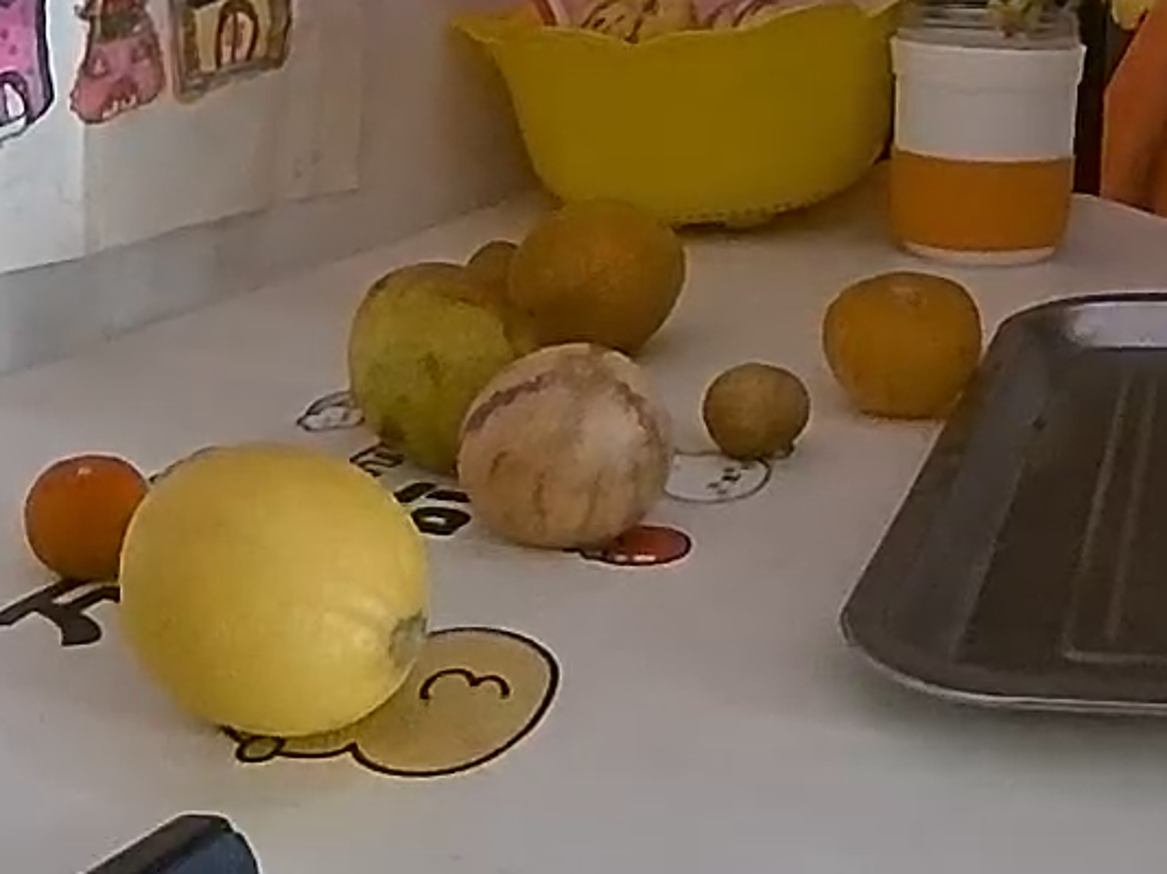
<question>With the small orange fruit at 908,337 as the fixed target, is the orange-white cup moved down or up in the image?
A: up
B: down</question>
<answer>B: down</answer>
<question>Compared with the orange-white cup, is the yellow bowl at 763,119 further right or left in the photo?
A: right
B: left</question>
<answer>B: left</answer>
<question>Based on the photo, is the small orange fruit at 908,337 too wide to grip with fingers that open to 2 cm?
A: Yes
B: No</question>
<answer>A: Yes</answer>
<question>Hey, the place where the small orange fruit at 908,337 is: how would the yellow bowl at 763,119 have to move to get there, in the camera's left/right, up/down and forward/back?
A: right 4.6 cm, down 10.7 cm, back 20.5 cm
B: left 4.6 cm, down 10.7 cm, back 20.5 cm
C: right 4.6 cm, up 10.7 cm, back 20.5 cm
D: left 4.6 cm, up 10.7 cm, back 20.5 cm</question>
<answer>A: right 4.6 cm, down 10.7 cm, back 20.5 cm</answer>
